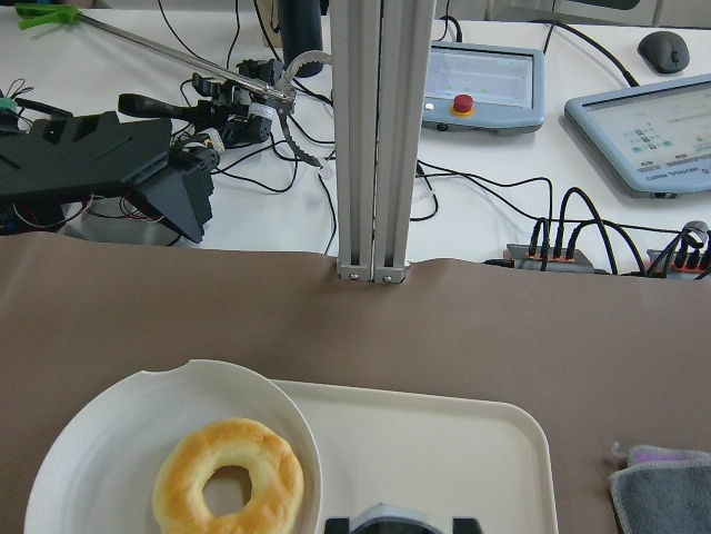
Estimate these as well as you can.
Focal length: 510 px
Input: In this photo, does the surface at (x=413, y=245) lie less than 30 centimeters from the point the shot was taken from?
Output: no
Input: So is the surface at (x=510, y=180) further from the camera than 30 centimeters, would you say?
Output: yes
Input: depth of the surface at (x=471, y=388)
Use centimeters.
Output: Approximately 44 centimeters.
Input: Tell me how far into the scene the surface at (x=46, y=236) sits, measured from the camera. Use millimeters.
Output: 545 millimeters, roughly.
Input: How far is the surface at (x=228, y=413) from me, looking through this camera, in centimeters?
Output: Roughly 42 centimeters from the viewpoint.
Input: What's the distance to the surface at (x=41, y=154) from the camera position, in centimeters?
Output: About 60 centimeters from the camera.
